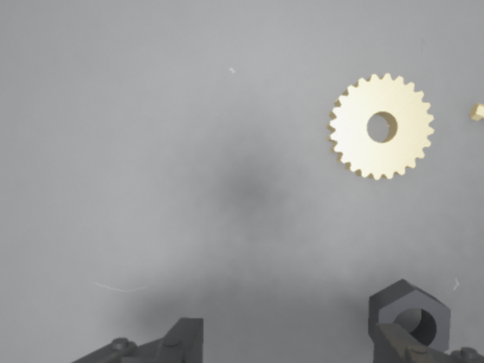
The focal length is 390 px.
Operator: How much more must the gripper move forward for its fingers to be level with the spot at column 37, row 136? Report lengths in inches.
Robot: 3
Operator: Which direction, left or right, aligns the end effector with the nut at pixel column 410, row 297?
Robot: right
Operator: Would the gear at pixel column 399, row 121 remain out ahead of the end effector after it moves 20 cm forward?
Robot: No.
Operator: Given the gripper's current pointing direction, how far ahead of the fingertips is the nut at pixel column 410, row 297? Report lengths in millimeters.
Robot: 61
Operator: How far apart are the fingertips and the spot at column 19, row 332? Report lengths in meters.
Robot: 0.17
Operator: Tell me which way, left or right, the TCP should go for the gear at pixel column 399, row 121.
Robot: right
